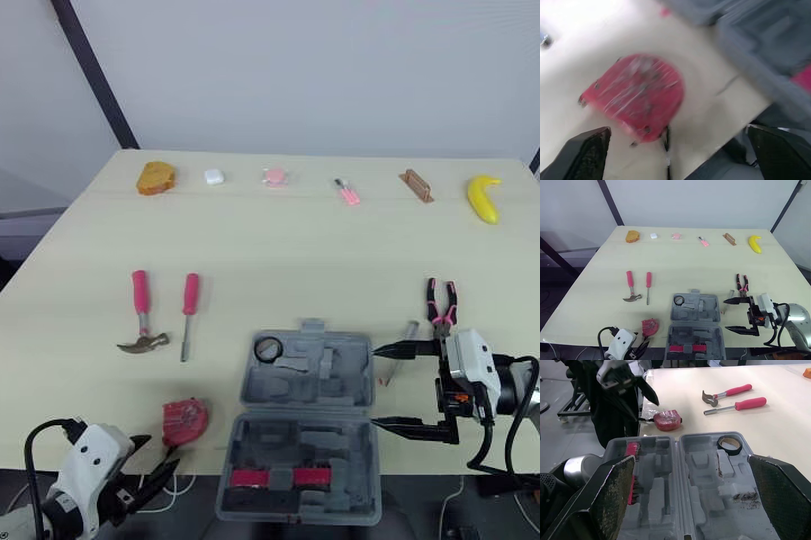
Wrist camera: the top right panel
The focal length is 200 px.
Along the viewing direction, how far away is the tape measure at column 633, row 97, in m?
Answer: It's about 0.128 m away.
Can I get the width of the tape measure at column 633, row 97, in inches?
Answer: I'd estimate 2.3 in.
